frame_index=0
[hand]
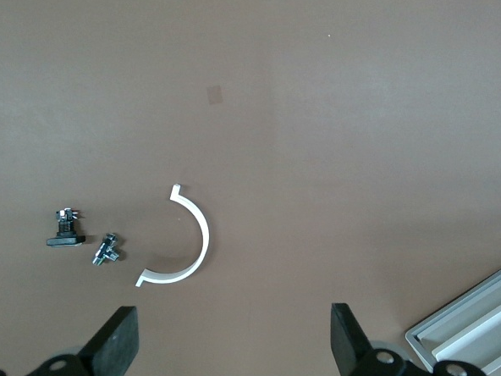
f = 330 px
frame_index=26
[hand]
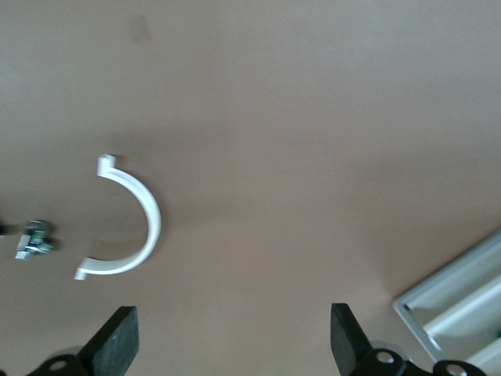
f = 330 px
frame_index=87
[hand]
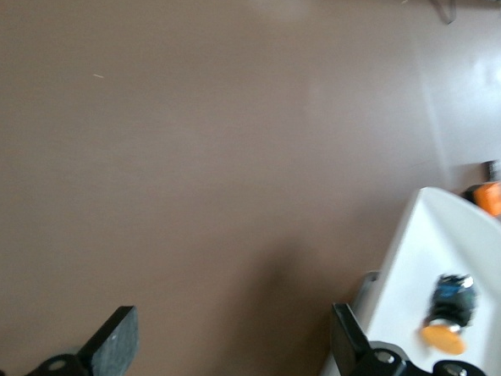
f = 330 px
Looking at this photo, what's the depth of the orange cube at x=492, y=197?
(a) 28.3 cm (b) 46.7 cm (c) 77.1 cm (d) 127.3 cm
(c) 77.1 cm
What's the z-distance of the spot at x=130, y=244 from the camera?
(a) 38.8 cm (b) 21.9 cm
(a) 38.8 cm
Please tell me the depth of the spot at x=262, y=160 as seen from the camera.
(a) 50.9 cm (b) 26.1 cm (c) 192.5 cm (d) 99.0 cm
(a) 50.9 cm
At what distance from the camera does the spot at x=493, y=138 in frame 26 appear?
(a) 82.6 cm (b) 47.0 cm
(b) 47.0 cm
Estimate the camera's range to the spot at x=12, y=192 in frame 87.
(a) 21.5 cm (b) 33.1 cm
(b) 33.1 cm
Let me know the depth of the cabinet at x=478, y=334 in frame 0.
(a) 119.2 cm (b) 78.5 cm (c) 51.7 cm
(c) 51.7 cm
